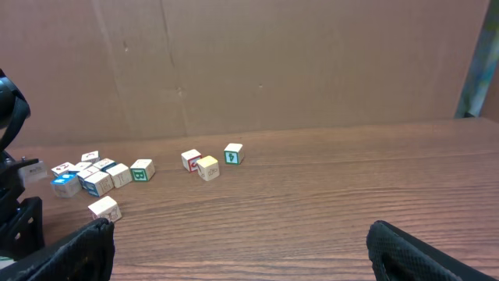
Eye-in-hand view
> remaining end effector advance to the green-F cube at column 232, row 152? Use a full sentence.
To be level with the green-F cube at column 232, row 152, the gripper must still advance 359 mm.
> In the left-right direction, how far is the green-F cube at column 232, row 152 from the fingers? Use a full sentence.
To be in line with the green-F cube at column 232, row 152, the fingertips should slide 30 mm to the left.
> Estimate the straight-line distance from the gripper tips to the pale cube at column 120, row 172. Use a full sentence.
The pale cube at column 120, row 172 sits 422 mm from the gripper's fingertips.
> Going 500 mm along the direction the fingers point: short of the butterfly block at column 191, row 155 still? Answer yes or no.
No
> how far is the butterfly block at column 191, row 155 off the gripper centerline, left or right? Use a full sentence.
The side offset from the fingertips to the butterfly block at column 191, row 155 works out to 108 mm to the left.
